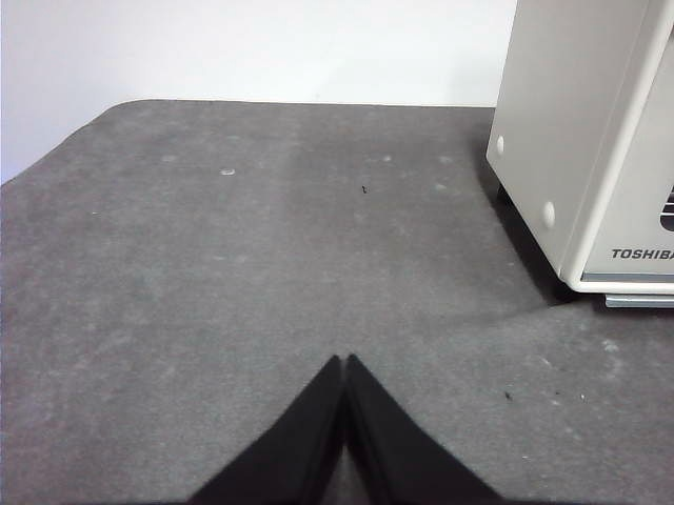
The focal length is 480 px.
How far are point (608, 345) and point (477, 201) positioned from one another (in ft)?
0.639

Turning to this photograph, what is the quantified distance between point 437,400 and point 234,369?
115mm

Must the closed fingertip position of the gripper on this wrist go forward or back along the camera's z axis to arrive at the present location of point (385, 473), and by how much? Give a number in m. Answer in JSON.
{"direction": "back", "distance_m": 0.053}

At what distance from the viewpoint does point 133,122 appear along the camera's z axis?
622 millimetres

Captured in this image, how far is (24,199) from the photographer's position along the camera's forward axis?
0.440 meters

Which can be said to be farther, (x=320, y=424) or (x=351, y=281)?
(x=351, y=281)

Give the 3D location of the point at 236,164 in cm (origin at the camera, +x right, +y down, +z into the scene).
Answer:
(-11.7, -9.6, 51.6)

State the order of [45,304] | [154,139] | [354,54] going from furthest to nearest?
[354,54] > [154,139] > [45,304]

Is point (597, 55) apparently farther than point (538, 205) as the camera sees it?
No

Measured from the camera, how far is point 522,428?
9.67 inches

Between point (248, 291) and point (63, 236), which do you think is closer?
point (248, 291)

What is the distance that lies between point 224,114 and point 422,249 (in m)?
0.403

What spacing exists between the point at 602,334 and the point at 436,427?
137mm

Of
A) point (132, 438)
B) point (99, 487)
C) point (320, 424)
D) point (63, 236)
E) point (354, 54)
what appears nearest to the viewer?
point (320, 424)

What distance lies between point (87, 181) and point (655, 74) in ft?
1.544

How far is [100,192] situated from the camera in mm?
455

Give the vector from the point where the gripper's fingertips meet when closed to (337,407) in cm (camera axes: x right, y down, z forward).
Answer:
(-0.3, 0.4, -2.0)

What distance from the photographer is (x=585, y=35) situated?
0.274 metres

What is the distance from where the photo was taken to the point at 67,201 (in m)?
0.437

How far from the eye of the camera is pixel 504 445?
23.7 cm

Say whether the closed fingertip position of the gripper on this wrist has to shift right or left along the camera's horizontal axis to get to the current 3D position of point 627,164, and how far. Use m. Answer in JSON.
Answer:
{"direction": "right", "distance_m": 0.146}

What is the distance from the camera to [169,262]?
361 mm

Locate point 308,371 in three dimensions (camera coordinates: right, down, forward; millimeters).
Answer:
(-21, 68, 273)

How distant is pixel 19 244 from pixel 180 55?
0.394 metres

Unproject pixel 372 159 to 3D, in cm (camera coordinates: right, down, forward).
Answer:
(3.1, -10.5, 53.5)

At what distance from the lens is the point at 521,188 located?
0.369 m

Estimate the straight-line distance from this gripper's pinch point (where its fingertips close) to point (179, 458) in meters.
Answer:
0.148
